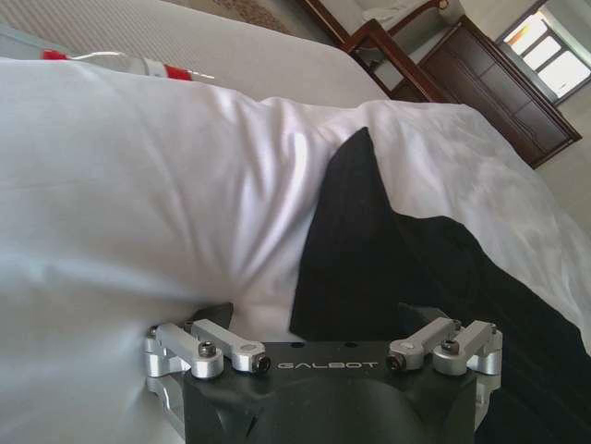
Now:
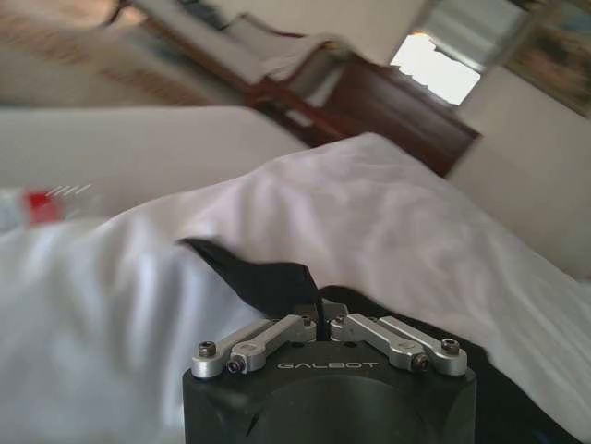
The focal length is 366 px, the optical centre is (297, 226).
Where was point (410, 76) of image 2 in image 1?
[520, 56]
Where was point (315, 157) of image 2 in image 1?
[417, 110]
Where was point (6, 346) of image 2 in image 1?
[217, 156]
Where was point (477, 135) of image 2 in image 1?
[576, 138]
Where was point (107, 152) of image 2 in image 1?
[223, 55]
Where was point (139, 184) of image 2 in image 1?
[248, 93]
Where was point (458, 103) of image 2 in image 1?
[562, 97]
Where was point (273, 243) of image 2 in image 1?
[395, 165]
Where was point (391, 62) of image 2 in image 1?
[505, 38]
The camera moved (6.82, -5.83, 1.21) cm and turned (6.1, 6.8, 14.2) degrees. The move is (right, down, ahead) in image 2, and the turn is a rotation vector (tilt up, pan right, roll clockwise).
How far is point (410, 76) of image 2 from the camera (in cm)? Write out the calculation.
Match in image 1: (520, 56)
Lens distortion: small
Without the rotation = (520, 56) rotated by (-6.1, -6.8, -14.2) degrees = (418, 70)
Parallax in x = 418 - 410 = 8 px, too small to triangulate
Depth by eye ≈ 310.1 cm
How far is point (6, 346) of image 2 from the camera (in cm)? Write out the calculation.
Match in image 1: (217, 156)
Lens distortion: small
Without the rotation = (217, 156) rotated by (-6.1, -6.8, -14.2) degrees = (161, 221)
Parallax in x = 161 - 6 = 155 px
Pixels from centre = 161 - 297 = -136 px
Depth = (focal length × move right - pixels from centre × move ahead) / parallax = (366 × 6.82 - (-136) × 1.21) / 155 = (2496.12 - (-164.56)) / 155 = 2660.68 / 155 = 17.2 cm
